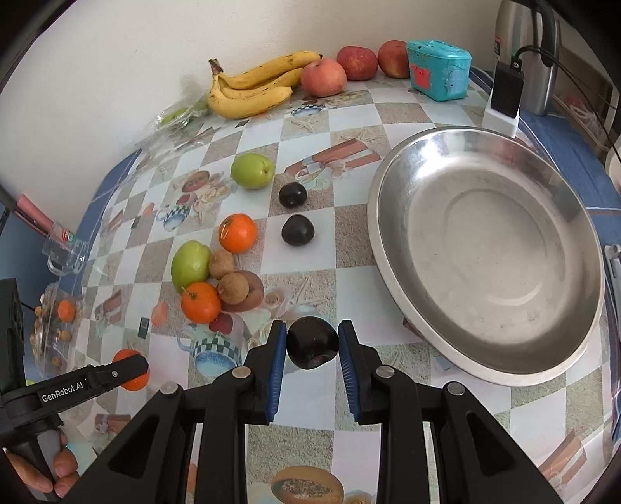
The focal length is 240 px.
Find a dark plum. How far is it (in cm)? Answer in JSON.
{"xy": [311, 337], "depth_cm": 11.1}
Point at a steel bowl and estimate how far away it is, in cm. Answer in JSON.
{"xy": [484, 248], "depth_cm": 15.6}
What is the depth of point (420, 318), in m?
0.123
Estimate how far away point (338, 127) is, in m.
0.260
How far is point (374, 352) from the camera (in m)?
0.087
